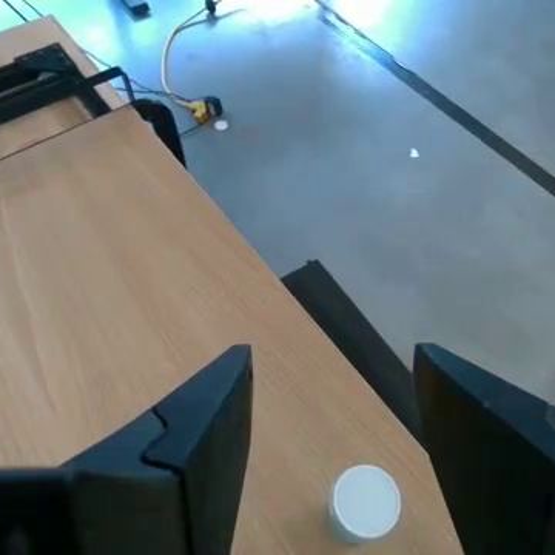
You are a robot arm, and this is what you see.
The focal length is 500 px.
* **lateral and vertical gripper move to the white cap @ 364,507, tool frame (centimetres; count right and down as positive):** 1.7, 9.2
